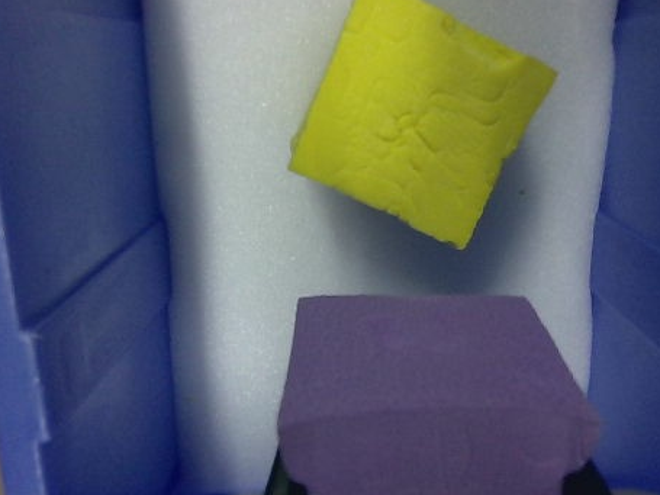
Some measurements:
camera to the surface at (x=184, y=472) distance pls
29.2cm

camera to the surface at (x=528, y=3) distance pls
23.6cm

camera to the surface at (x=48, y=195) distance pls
18.0cm

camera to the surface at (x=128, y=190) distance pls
23.3cm

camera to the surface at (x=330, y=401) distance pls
12.8cm

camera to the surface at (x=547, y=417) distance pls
12.1cm

